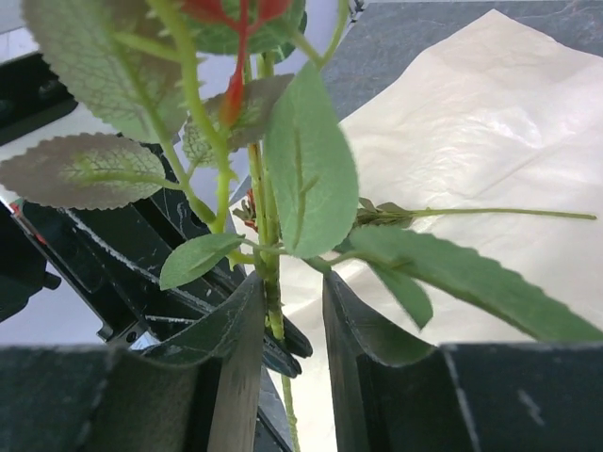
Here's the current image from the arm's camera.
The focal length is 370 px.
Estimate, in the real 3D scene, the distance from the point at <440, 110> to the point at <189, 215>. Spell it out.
forty-seven centimetres
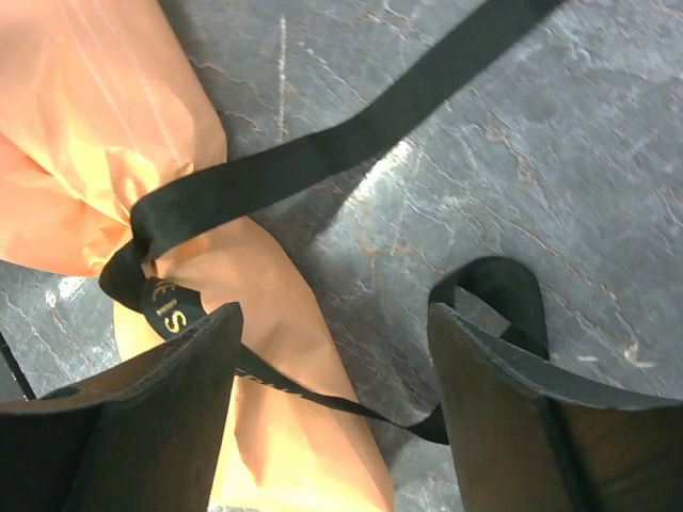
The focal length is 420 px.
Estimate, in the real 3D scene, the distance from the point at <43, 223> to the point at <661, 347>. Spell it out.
thirty-one centimetres
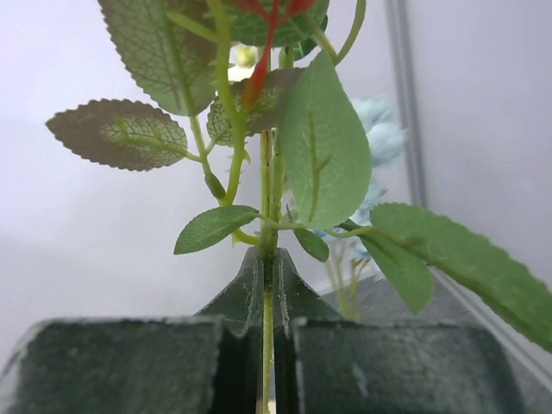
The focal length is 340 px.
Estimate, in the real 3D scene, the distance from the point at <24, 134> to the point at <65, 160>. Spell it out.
seven centimetres
